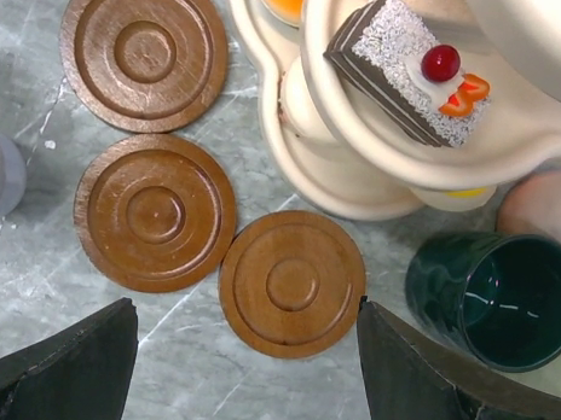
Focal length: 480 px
1. Is the left half of the image free of the dark green mug? Answer in JSON.
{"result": "yes"}
2. When adding a border on one side to centre the dark green mug, which side gets the border, left or right? Answer in JSON.
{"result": "right"}
